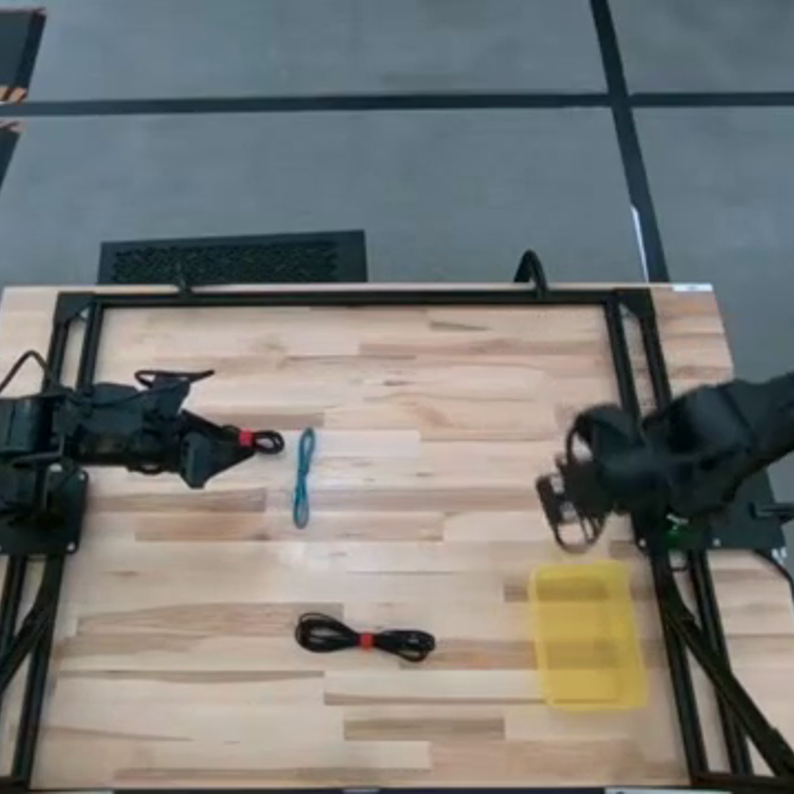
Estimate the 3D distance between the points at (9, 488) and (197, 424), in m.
0.25
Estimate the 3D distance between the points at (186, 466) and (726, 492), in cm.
66.2
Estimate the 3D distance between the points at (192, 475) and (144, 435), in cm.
8.3
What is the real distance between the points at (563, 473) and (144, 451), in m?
0.46
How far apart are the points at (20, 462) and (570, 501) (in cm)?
58.1
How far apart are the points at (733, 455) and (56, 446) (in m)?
0.65
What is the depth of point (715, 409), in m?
0.60
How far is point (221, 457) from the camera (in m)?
0.83
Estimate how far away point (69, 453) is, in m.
0.77
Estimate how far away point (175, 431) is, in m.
0.81
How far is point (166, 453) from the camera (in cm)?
81.0
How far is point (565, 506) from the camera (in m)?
0.74
